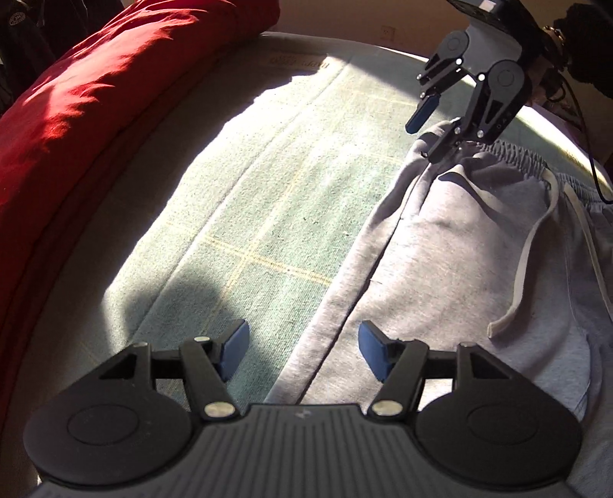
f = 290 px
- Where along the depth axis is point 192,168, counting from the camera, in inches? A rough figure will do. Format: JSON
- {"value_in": 13}
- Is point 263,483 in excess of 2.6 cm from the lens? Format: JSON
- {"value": true}
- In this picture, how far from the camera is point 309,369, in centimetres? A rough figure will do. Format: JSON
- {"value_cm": 20}
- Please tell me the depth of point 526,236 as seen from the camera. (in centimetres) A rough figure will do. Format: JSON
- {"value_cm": 24}
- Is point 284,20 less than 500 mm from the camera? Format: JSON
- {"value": false}
